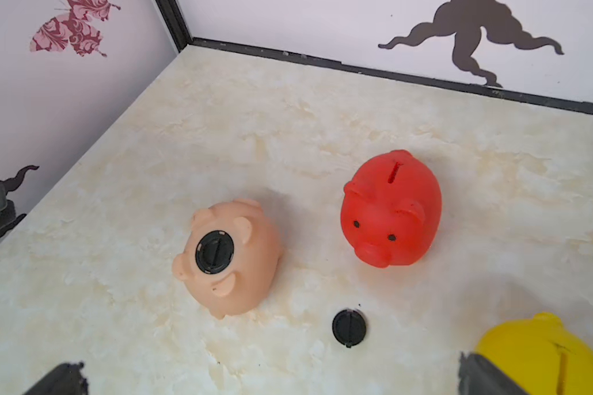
- Give the depth of the glossy peach-pink plastic pig relative to the camera. In centimetres, please.
- 40.3cm
- In the real world, how wide is the glossy peach-pink plastic pig, in centimetres?
- 10.3cm
